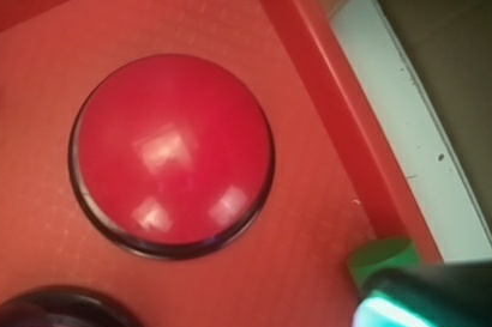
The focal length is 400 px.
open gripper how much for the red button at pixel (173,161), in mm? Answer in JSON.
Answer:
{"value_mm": 78}
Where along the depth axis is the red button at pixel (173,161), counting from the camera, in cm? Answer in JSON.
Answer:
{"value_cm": 14.7}
